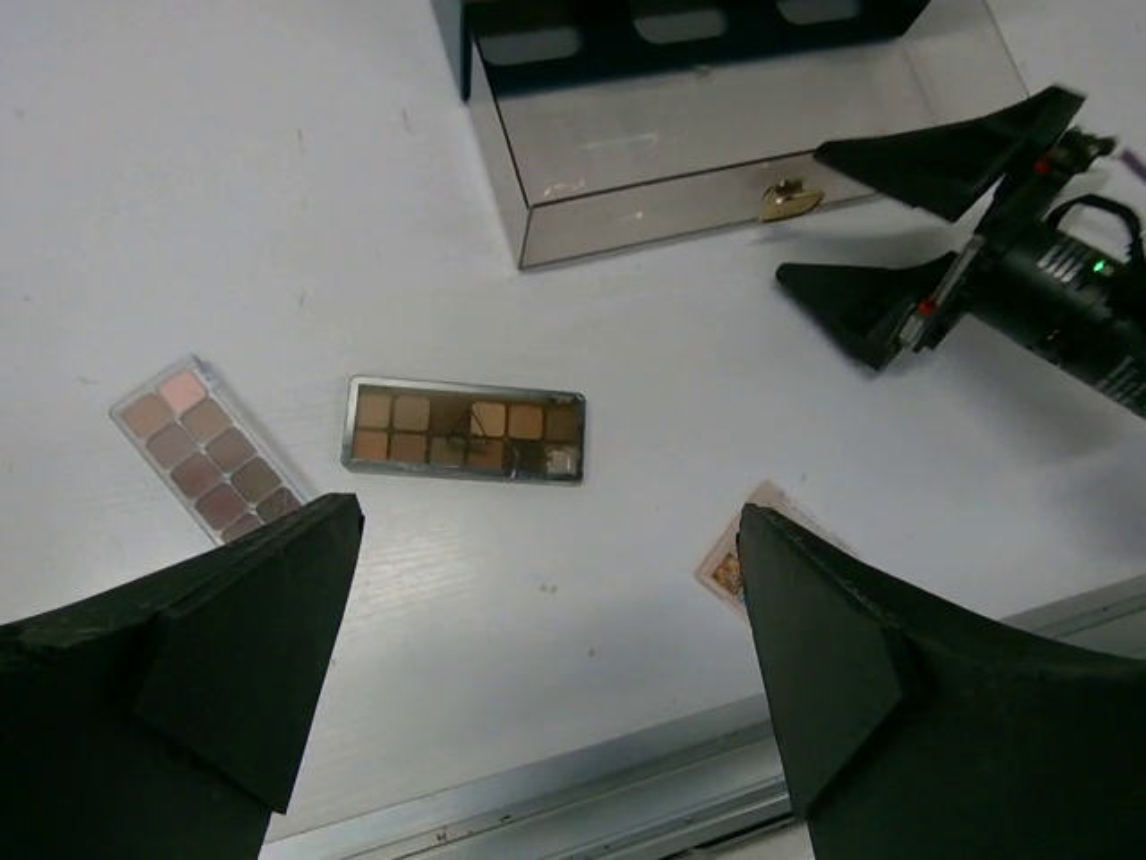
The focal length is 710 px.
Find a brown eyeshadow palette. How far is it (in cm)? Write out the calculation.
Position in the image: (407, 429)
Edge pixels: (346, 423), (583, 440)
Size in pixels = √((583 − 346)² + (440 − 423)²) = 238 px
Real size ≈ 12.9 cm
Depth = focal length × real size ÷ size in pixels = 710 × 12.9 ÷ 238 = 38.5 cm
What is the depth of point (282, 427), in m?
0.375
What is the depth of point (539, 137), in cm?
44.0
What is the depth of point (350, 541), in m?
0.145
